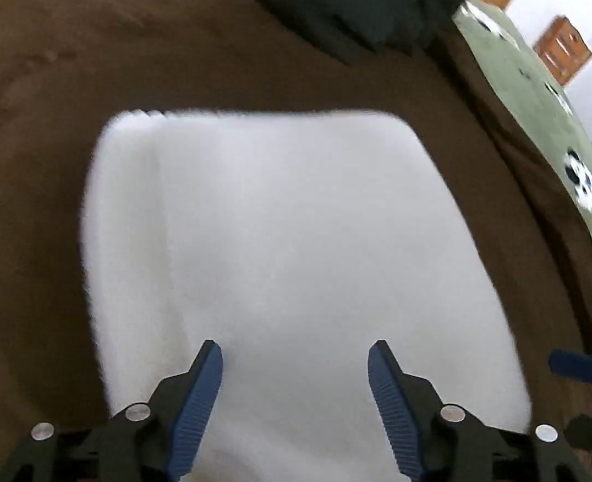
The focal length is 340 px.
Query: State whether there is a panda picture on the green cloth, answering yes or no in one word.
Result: Yes
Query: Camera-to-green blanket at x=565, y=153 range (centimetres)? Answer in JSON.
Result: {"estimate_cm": 45.1}
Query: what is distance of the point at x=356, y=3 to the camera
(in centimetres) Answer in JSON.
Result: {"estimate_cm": 43.8}
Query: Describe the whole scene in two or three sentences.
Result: A folded, fuzzy white cloth lies on a brown cloth surface, with two dark gripper fingers with blue-grey pads reaching in from the bottom edge. A dark bundle of fabric sits at the top, and a green cloth with a panda pattern is visible at the upper right. Beyond it is a brown wooden item near a pale background.
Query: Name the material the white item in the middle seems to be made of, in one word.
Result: Fabric
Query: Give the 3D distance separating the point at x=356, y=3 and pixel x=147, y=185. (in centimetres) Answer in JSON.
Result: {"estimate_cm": 45.7}
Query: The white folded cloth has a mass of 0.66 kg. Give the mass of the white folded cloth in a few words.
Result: 0.66 kg
